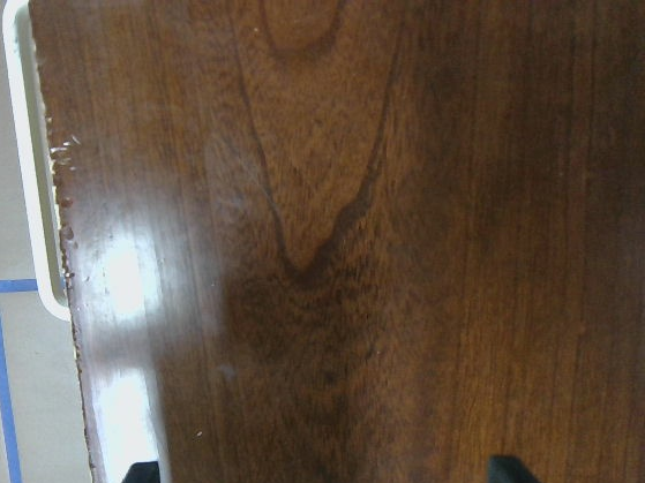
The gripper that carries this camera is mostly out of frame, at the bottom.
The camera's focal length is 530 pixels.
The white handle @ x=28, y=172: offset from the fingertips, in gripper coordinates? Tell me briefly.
You'd move 143 millimeters left, 99 millimeters up and 127 millimeters forward.
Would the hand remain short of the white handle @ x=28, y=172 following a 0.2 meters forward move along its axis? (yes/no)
No
